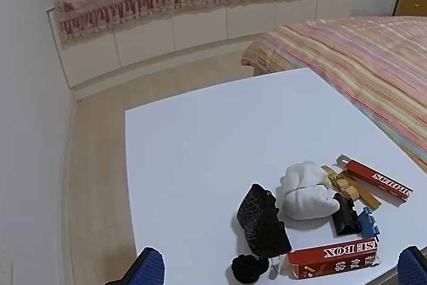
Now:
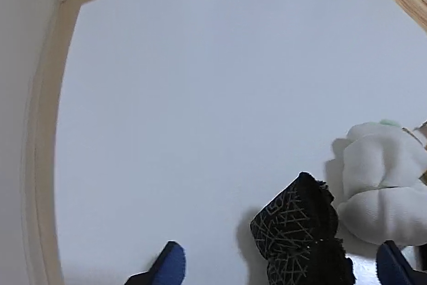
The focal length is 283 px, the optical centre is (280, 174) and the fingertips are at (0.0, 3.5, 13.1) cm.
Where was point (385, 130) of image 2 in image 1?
[299, 164]
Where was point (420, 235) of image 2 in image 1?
[319, 208]
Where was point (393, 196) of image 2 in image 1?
[300, 191]
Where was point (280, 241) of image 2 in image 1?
[247, 217]
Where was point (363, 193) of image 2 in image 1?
[289, 194]
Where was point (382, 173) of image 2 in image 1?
[298, 183]
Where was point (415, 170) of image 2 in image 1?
[315, 179]
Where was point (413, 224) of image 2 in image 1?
[312, 202]
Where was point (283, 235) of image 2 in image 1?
[248, 216]
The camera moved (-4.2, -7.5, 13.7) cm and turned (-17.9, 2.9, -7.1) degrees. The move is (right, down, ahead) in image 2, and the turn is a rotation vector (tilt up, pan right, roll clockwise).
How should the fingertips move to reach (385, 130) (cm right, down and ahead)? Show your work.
Same point in image 1: (299, 164)
Lens distortion: small
With the camera's turn undone = (299, 164) rotated by (17.9, -2.9, 7.1) degrees = (292, 74)
Shift in x = 292 - 385 = -93 px
Pixels from centre = 292 - 280 = 12 px
Depth = (focal length * move right - pixels from centre * move ahead) / shift = (283 * (-4.2) - 12 * 13.7) / (-93) = (-1188.6 - 164.4) / (-93) = -1353 / (-93) = 14.5 cm
Right of the camera: about 5.7 cm
Down from the camera: about -2.4 cm
Offset = (right, down, depth) - fingertips = (5.7, -2.4, 14.5) - (0.0, 3.5, 13.1) = (5.7, -5.9, 1.4) cm
Would the fingertips close on that exact spot? no
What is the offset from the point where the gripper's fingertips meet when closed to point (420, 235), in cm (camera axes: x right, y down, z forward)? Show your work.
Same point in image 1: (319, 208)
Lens distortion: too large to triangulate
Depth: about 12.1 cm
Right of the camera: about 6.7 cm
Down from the camera: about 2.9 cm
Offset = (right, down, depth) - fingertips = (6.7, 2.9, 12.1) - (0.0, 3.5, 13.1) = (6.7, -0.6, -1.0) cm
Would the fingertips close on that exact spot? no
